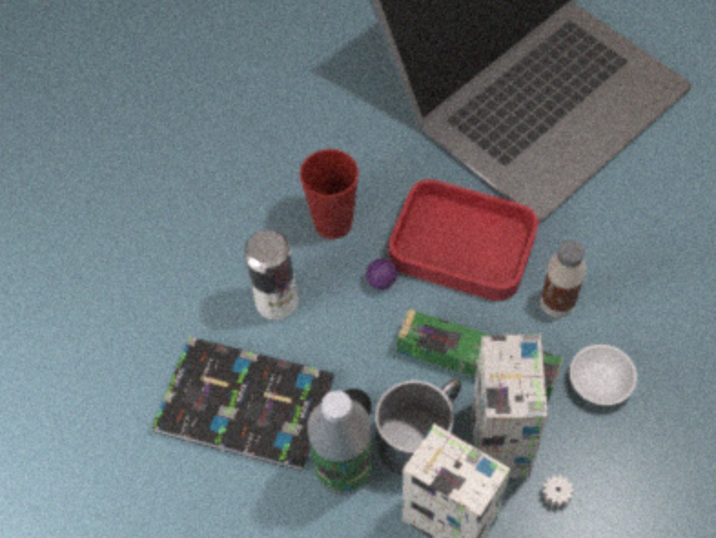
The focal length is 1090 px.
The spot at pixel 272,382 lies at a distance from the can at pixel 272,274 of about 0.14 m.
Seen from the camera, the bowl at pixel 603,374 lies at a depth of 1.33 m.
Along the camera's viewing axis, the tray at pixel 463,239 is 1.44 m out.
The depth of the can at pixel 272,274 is 1.29 m.
